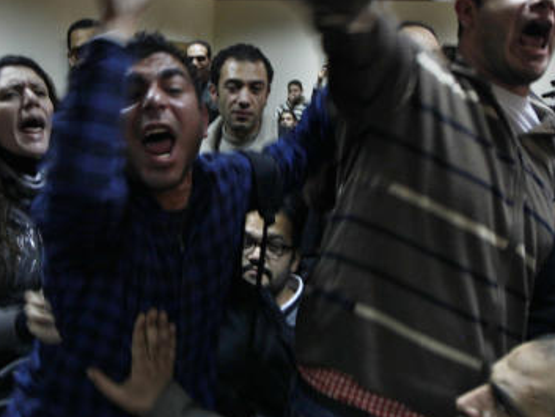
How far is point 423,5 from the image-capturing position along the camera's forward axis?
10.5 m

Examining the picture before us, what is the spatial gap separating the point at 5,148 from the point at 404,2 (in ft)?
30.6

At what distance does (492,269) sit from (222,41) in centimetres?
1055

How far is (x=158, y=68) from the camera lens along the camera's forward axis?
1540 mm

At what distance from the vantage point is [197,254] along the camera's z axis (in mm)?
1454

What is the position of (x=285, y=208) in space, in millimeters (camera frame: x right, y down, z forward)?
(18, 2, 1884)

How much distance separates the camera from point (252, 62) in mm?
3532

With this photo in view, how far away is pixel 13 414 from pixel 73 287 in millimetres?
322

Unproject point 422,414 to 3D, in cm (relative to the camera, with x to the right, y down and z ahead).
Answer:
(25, 36, 135)

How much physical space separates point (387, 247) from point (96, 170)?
51 centimetres

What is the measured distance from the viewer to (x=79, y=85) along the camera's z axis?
1.28 metres

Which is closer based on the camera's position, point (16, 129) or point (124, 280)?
point (124, 280)

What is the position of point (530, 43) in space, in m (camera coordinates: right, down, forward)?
(0.47, -0.31, 1.47)

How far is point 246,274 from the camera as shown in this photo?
169 cm

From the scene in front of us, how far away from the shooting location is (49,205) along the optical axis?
132 cm

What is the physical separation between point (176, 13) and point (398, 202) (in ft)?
29.8

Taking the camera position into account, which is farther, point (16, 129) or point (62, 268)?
point (16, 129)

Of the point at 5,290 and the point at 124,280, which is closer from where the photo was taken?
the point at 124,280

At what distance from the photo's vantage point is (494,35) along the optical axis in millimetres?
1487

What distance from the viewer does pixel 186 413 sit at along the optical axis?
1.41m

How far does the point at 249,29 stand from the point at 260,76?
26.4 feet
